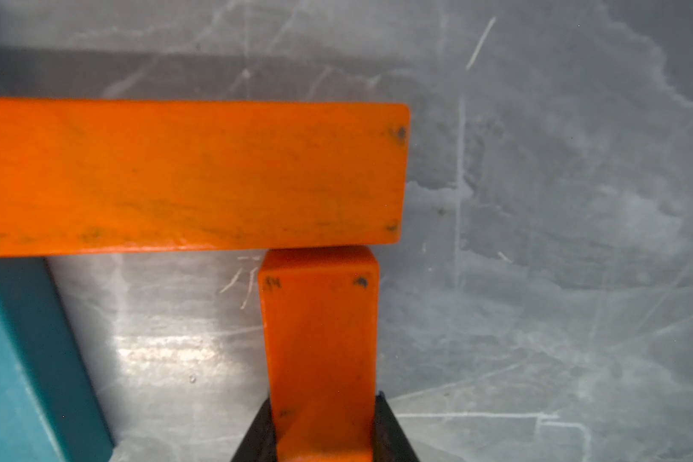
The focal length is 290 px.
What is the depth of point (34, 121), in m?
0.054
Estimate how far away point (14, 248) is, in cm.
6.1
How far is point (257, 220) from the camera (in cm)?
6.4
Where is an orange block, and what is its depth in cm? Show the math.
Pixel: (320, 337)
Edges: (268, 378), (375, 378)
Span in pixels = 375 − 268 = 107 px
Real span ≈ 2.8 cm
Depth = focal length × real span ÷ span in pixels = 290 × 2.8 ÷ 107 = 7.6 cm
